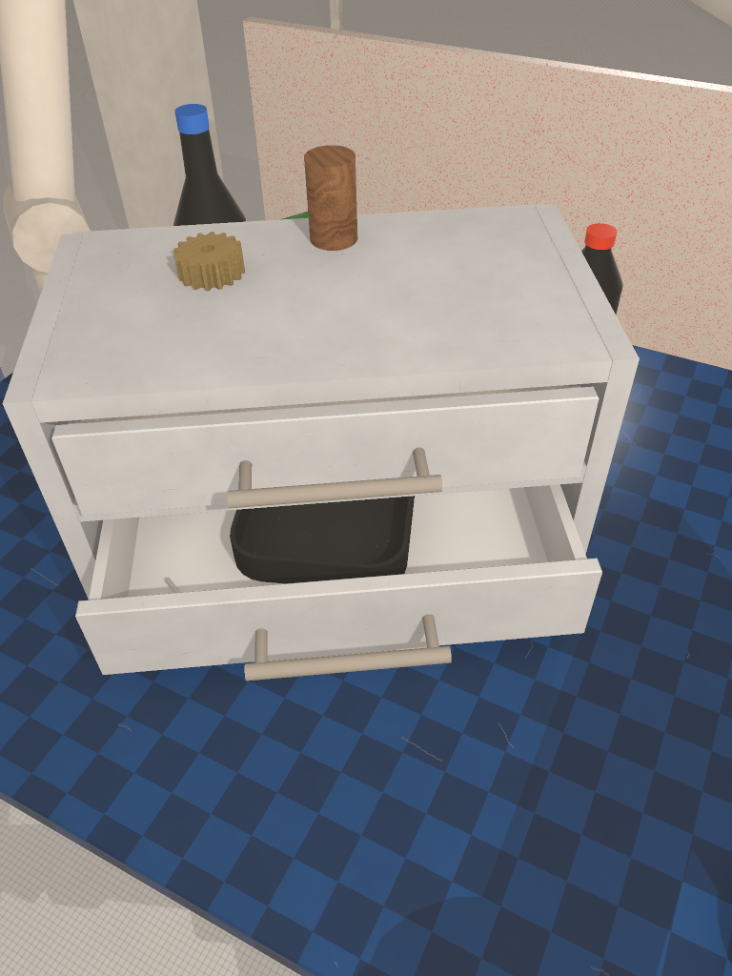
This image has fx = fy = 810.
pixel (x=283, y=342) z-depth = 52.4 cm.
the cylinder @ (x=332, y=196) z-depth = 57.4 cm.
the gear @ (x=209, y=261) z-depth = 55.9 cm.
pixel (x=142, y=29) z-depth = 192.1 cm.
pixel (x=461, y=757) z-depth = 63.0 cm.
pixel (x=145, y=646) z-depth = 54.2 cm.
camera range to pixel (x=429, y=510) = 66.2 cm.
